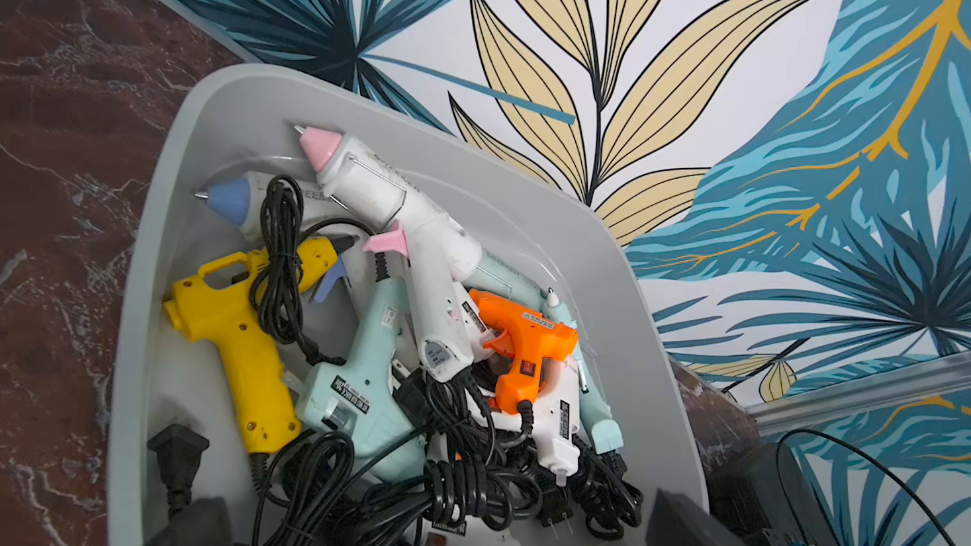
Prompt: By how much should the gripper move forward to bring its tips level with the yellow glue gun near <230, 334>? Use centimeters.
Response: 15.4 centimeters

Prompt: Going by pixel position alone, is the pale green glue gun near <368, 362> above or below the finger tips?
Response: above

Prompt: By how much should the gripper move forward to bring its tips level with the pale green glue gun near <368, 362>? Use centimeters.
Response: 16.7 centimeters

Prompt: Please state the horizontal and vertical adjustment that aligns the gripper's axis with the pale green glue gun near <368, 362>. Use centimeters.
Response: left: 4.6 centimeters, then down: 9.6 centimeters

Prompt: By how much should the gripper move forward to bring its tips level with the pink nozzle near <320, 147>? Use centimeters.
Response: 24.6 centimeters

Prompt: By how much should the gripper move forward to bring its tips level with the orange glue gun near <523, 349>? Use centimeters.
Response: 22.0 centimeters

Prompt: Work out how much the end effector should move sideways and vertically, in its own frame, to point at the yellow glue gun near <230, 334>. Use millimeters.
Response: left: 123 millimeters, then down: 67 millimeters

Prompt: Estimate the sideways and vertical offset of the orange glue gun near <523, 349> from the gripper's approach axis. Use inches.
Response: right: 2.6 inches, then down: 5.0 inches

